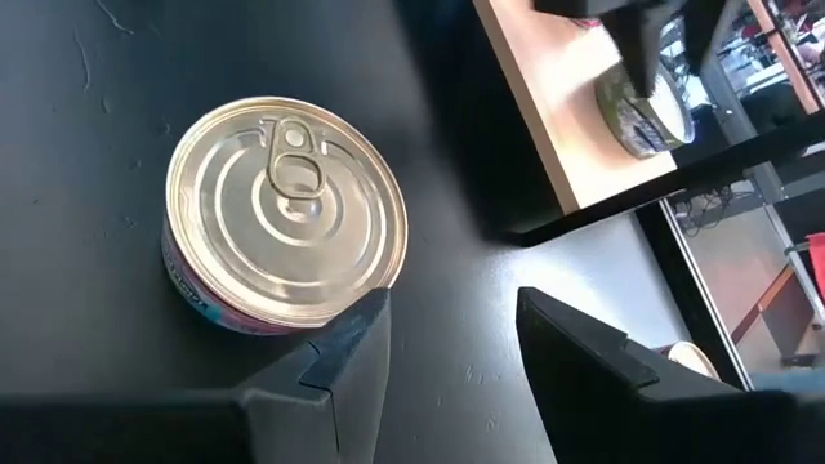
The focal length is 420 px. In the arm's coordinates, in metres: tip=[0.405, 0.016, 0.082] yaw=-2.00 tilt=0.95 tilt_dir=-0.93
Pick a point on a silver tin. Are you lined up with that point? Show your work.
Silver tin: at (285, 230)
Spot straight below the gripper: (327, 353)
Offset right in the image ≈ -0.037 m
Offset up in the image ≈ 0.029 m
Image right, in the arm's axes = (cos(yaw), sin(yaw)) = (cos(-2.00), sin(-2.00)) = (-0.416, -0.909)
Image up, in the arm's axes = (-sin(yaw), cos(yaw)) = (0.909, -0.416)
Move = offset right × image right + offset up × image up = -0.037 × (-0.416, -0.909) + 0.029 × (0.909, -0.416) = (0.042, 0.022) m
Goal = tip + move = (0.405, 0.016) + (0.042, 0.022) = (0.447, 0.038) m
Length of the move = √(0.042² + 0.022²) = 0.047 m
Lined up (within 0.02 m)? 0.047 ≥ 0.02, so no
